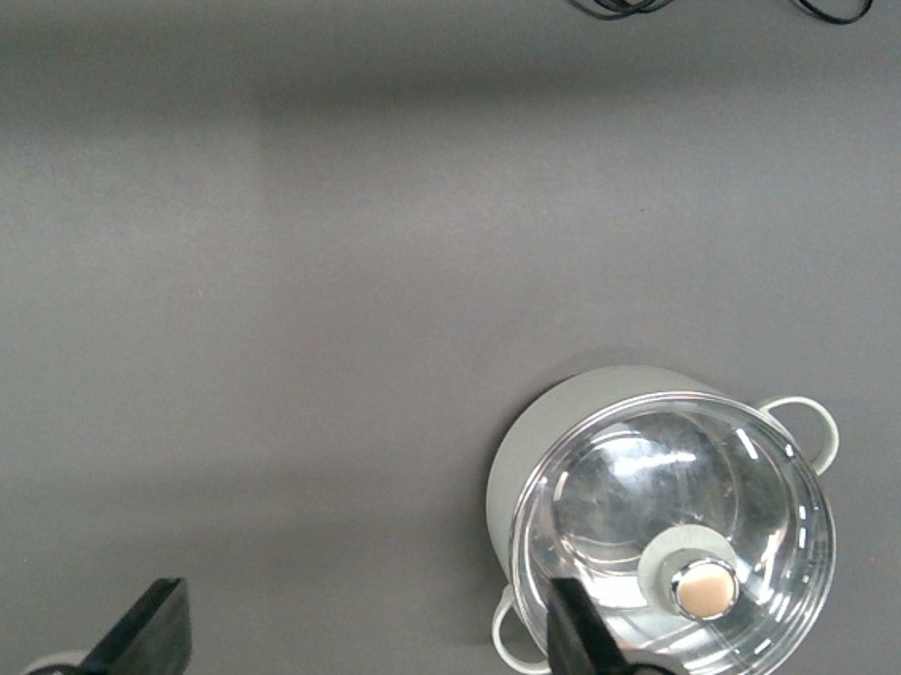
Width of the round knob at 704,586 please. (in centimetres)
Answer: 4.4 centimetres
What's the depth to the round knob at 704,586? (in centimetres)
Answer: 40.4 centimetres
